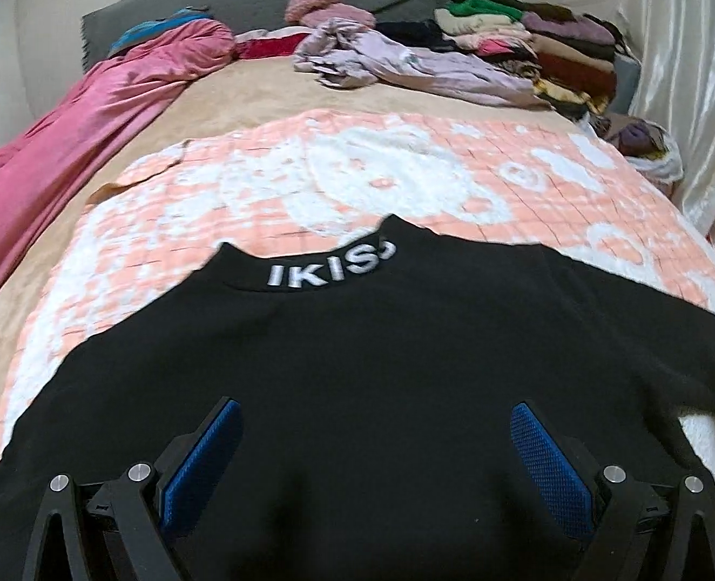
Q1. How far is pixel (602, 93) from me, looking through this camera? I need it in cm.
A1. 115 cm

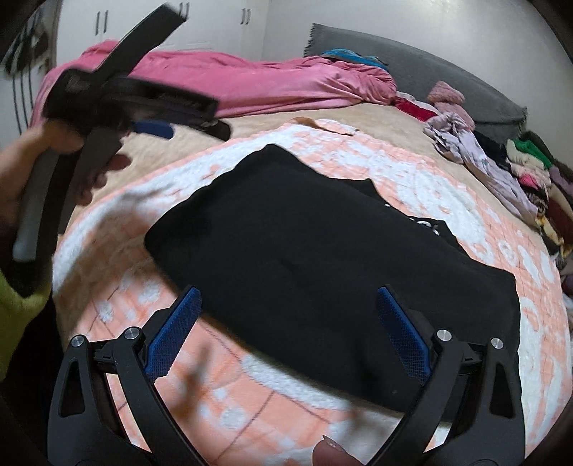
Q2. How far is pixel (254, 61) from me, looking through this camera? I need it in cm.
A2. 214 cm

